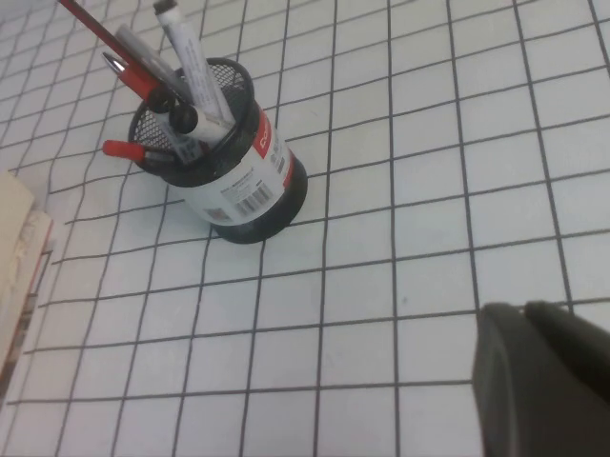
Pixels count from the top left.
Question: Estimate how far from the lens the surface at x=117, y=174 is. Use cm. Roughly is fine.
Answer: 53 centimetres.

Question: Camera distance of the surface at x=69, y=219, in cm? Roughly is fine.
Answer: 53 centimetres.

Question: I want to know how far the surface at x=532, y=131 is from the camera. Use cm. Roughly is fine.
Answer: 38 centimetres.

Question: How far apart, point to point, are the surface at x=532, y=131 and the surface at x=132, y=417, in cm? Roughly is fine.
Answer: 33 centimetres.

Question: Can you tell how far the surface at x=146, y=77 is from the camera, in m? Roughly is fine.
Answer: 0.37 metres.

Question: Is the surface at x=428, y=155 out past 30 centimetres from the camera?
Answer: Yes.

